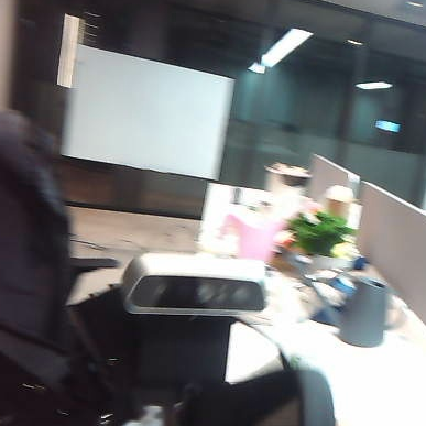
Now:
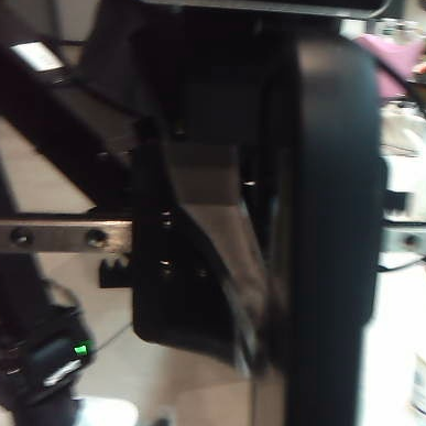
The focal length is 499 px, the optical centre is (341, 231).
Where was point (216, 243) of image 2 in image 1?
out of view
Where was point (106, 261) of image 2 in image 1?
out of view
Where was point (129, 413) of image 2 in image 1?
out of view
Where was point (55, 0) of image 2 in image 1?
out of view
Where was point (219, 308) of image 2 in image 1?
out of view
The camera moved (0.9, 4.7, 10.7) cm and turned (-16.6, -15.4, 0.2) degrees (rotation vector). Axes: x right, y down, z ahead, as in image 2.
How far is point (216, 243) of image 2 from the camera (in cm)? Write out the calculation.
In image 1: out of view, so can't triangulate
Depth ≈ 12.0 cm
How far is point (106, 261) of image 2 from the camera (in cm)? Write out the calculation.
In image 1: out of view, so can't triangulate
Depth ≈ 16.0 cm
